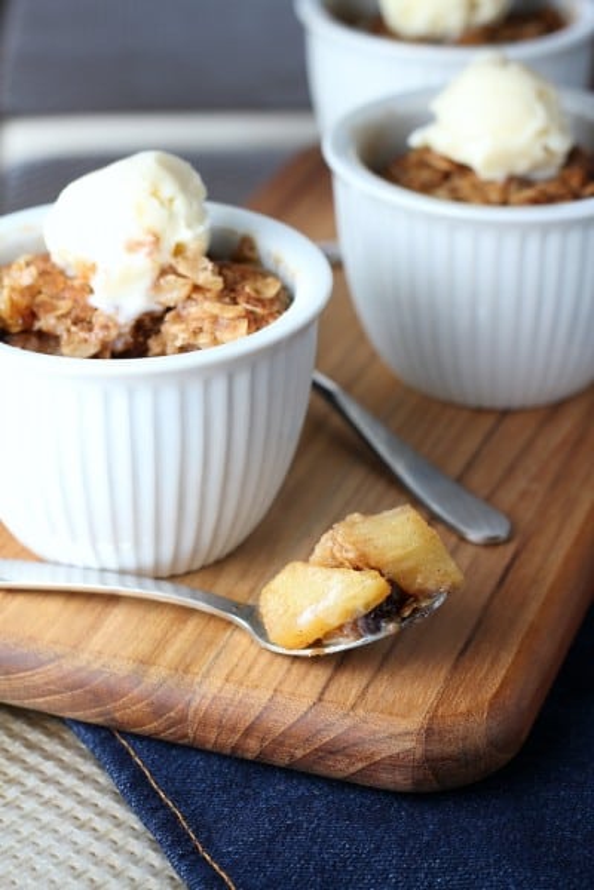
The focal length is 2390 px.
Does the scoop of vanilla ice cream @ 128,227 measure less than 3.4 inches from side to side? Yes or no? Yes
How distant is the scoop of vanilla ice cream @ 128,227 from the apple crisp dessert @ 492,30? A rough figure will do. About 9 inches
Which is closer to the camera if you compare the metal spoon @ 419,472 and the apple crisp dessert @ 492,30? The metal spoon
